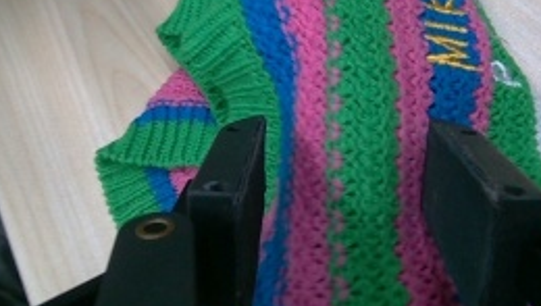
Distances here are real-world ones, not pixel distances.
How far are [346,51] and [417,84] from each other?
29mm

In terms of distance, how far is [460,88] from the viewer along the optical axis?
0.104 m

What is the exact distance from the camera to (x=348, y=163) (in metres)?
0.099

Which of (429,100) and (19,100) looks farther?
(19,100)

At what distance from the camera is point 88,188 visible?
17.9cm

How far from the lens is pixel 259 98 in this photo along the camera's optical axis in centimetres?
12.5

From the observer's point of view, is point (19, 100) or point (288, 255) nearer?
point (288, 255)

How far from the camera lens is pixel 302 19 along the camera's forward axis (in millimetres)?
132

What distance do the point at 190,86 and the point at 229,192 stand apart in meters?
0.103

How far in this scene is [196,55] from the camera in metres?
0.150

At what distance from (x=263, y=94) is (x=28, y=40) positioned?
14.6cm

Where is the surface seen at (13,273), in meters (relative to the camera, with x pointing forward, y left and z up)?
(0.292, 0.156, -0.073)

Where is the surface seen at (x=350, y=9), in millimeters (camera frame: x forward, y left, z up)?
(130, -24, 43)

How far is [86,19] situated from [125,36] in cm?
2.6

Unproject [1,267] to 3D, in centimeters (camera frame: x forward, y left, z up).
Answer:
(29.5, 16.5, -7.0)

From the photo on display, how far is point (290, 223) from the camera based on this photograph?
0.327 ft

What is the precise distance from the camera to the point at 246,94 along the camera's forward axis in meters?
0.130

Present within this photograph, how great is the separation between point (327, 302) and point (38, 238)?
5.15 inches

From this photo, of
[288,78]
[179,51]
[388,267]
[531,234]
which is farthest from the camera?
[179,51]

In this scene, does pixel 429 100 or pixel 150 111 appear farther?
pixel 150 111

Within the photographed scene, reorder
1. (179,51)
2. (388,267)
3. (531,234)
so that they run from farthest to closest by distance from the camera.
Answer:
(179,51) → (388,267) → (531,234)

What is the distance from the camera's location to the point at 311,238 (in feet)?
0.321

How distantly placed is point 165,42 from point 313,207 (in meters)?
0.098
